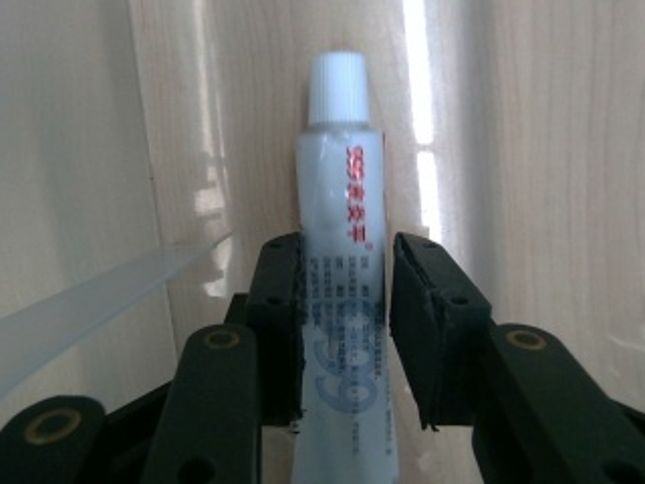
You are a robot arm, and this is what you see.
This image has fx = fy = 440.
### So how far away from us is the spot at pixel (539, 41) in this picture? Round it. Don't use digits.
Twelve centimetres

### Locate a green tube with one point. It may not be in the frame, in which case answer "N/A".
N/A

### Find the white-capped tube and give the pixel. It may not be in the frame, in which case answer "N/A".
(343, 232)

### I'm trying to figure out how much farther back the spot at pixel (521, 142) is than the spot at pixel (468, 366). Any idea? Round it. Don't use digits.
Five centimetres

